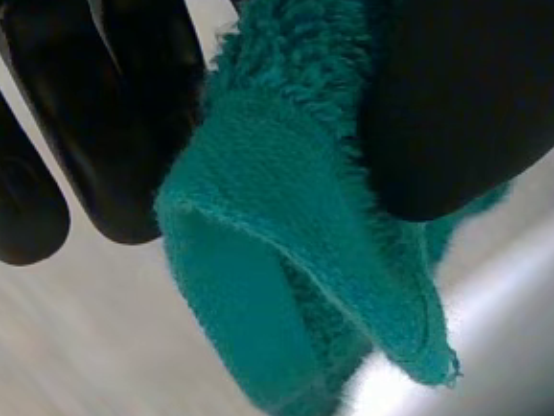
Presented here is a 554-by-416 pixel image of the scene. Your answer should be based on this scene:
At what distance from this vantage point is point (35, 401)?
1.885 feet

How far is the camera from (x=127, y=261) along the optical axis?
56.6 centimetres

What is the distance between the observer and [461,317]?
56.1 centimetres

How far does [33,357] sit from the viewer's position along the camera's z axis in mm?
570

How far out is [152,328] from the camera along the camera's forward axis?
575 mm

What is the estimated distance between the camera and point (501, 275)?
1.905 feet

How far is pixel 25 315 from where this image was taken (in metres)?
0.565

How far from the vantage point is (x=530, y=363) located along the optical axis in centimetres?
43.5

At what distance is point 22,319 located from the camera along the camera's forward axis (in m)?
0.565

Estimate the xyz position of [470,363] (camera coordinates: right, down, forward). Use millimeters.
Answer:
(122, 99, 483)

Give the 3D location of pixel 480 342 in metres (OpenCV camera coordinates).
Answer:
(0.133, 0.089, 0.503)
